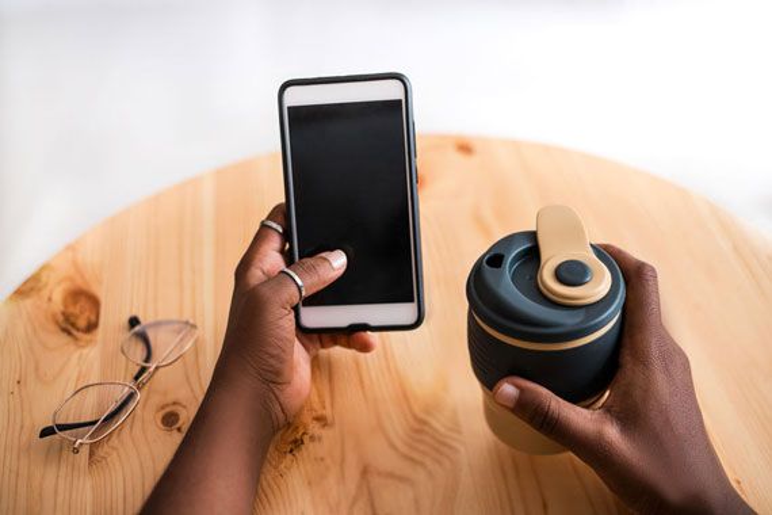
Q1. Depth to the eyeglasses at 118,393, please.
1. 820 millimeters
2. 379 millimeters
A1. 1

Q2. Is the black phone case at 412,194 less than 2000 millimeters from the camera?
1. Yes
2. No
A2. 1

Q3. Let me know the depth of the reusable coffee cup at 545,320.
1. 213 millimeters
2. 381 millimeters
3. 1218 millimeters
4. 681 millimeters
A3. 4

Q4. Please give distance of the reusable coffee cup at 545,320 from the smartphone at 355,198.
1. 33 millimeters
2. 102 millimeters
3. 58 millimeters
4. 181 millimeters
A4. 4

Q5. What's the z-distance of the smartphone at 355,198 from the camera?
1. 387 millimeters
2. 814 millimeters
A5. 2

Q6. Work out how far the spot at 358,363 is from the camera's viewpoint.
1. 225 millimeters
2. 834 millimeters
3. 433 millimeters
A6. 2

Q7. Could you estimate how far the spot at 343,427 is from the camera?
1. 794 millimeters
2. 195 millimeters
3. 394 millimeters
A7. 1

